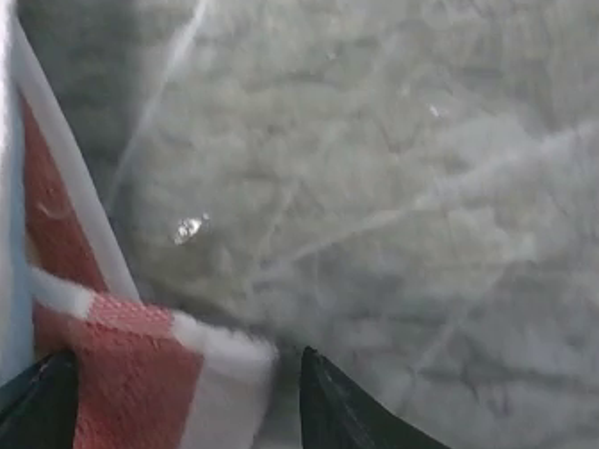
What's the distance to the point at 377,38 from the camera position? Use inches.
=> 5.3in, roughly.
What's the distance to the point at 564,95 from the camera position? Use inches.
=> 5.1in, roughly.
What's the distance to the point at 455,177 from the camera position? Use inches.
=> 5.4in, roughly.
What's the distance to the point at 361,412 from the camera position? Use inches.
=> 4.2in, roughly.
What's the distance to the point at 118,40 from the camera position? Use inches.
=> 5.6in, roughly.
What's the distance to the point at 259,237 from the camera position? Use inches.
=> 5.8in, roughly.
